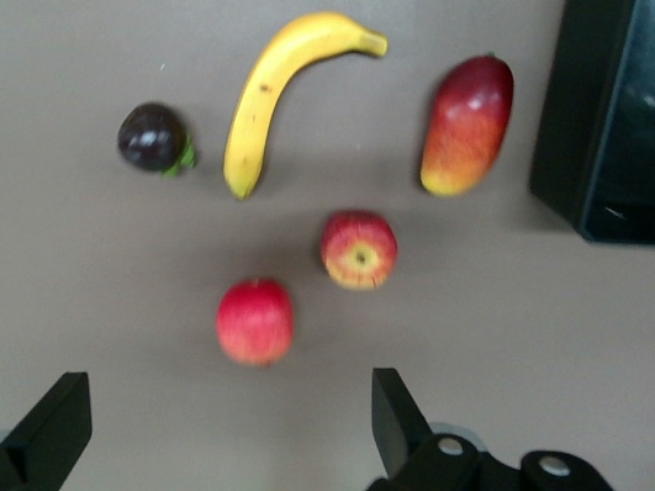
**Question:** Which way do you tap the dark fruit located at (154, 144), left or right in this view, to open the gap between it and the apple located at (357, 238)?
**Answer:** left

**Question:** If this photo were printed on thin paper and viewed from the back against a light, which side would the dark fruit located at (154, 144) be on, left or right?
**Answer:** right

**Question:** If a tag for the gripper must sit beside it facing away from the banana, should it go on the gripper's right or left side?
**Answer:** left

